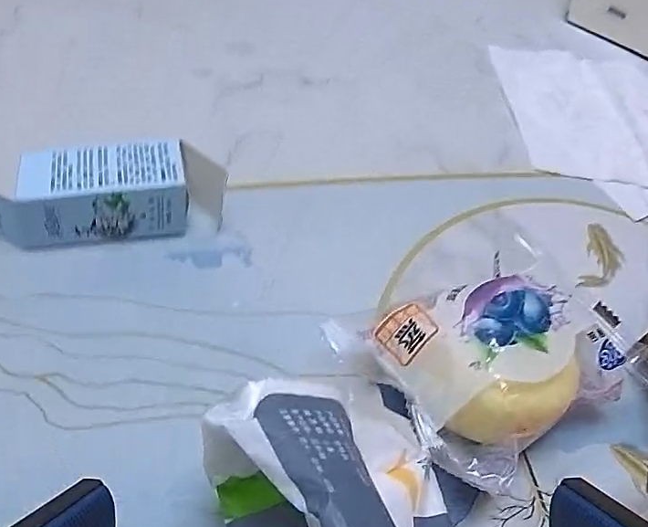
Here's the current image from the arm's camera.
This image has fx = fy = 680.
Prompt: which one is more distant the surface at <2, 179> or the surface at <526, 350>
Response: surface at <2, 179>

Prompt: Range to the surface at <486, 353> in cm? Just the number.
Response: 21.5

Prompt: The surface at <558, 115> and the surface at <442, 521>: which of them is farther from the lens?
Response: surface at <558, 115>

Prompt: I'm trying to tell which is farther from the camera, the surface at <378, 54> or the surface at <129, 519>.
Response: surface at <378, 54>

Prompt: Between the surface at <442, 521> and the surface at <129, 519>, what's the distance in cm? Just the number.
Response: 9.9

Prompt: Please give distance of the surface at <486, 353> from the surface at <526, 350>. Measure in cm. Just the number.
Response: 1.4

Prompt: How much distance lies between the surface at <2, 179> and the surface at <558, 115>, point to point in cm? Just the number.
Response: 32.3

